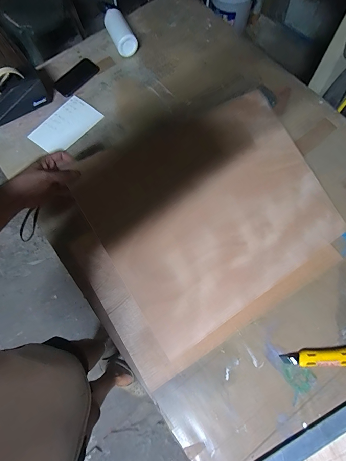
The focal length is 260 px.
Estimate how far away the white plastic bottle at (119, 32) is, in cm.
86.8
